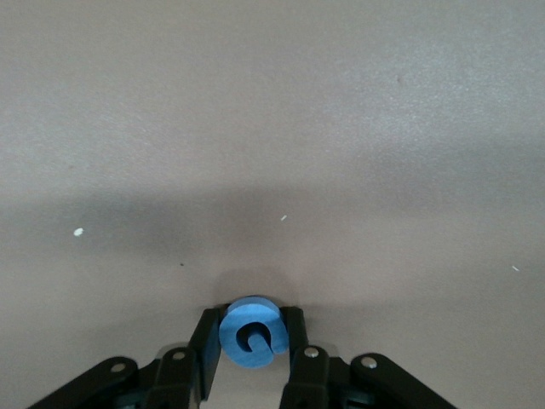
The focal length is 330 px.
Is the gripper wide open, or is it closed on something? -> The gripper is closed on a small curled piece.
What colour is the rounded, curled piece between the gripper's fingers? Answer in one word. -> Blue
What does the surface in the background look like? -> It is a plain grey surface with a few tiny specks on it.
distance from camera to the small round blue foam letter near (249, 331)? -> 15.1 cm
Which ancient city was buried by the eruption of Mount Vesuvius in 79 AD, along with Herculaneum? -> Pompeii
